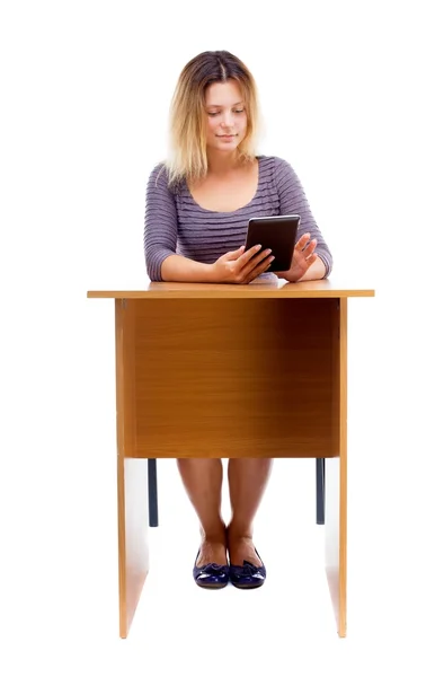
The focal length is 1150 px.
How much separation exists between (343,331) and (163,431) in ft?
2.16

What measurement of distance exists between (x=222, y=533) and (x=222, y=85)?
4.30 ft

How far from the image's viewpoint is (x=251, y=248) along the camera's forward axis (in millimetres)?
2971

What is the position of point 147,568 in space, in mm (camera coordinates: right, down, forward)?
(-226, 690, 3461)

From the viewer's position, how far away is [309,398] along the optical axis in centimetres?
323

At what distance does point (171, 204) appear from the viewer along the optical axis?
337cm

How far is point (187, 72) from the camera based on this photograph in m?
3.31

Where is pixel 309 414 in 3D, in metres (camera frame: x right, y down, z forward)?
(0.24, 0.21, 3.22)

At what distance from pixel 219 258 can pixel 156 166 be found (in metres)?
0.47

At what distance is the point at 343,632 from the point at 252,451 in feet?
1.81

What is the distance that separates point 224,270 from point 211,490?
0.73 m

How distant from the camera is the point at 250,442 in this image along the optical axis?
3.22 meters

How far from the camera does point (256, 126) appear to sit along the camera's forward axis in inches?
131

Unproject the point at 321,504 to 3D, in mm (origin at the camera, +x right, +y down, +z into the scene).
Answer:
(330, 550, 3805)

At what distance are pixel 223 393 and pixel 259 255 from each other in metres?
0.45

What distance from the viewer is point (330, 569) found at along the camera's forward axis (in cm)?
327

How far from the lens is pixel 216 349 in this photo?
10.6 feet

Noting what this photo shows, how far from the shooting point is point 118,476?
115 inches
